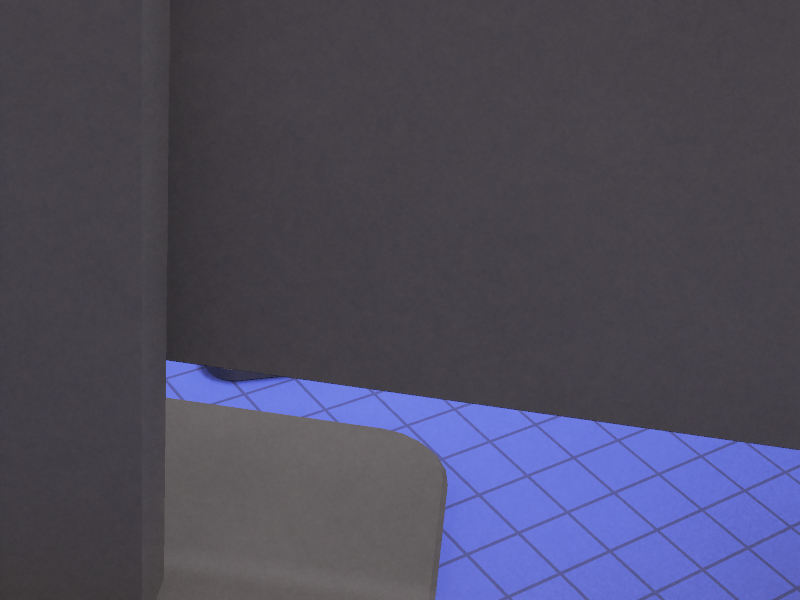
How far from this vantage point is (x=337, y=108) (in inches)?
12.74

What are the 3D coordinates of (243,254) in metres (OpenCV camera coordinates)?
(-0.040, -0.012, 0.348)

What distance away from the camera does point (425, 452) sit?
47.3cm

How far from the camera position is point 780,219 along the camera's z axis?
1.073 feet

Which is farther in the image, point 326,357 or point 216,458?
point 216,458

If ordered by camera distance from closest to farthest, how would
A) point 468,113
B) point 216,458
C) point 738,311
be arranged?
point 468,113, point 738,311, point 216,458

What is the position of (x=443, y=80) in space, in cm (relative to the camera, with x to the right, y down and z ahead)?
(1.0, -5.2, 31.7)

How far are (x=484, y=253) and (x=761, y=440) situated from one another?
93 millimetres

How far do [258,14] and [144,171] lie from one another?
4.5 cm

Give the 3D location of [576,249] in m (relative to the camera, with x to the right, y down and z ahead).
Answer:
(0.044, -0.013, 0.337)

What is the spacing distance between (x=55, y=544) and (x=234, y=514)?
0.251ft

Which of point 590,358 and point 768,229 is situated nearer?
point 768,229

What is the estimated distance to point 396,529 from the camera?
438 millimetres

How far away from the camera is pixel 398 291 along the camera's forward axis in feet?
1.144

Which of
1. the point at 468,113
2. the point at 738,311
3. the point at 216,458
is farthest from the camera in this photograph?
the point at 216,458

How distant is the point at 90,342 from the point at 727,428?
168 millimetres

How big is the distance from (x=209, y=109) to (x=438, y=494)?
0.179 m

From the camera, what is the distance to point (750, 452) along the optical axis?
1.668 feet

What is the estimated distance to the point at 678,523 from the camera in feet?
1.541

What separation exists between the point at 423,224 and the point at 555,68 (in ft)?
0.172

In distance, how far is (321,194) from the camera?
0.336m

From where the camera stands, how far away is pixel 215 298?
0.356 meters
